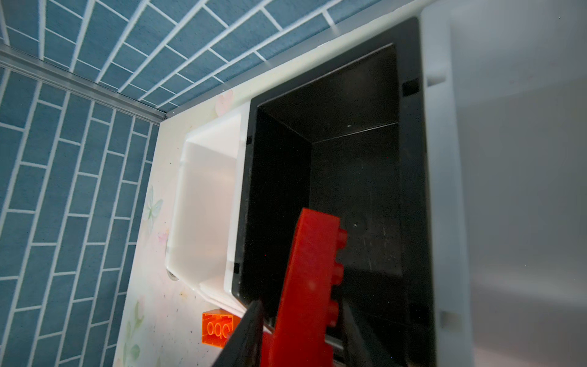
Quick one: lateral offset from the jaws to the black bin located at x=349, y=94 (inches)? right: 1.4in
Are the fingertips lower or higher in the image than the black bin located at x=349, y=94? lower
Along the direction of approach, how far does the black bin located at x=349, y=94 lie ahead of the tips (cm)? 9.3cm
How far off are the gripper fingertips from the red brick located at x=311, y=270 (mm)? 27mm
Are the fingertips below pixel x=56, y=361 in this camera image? no
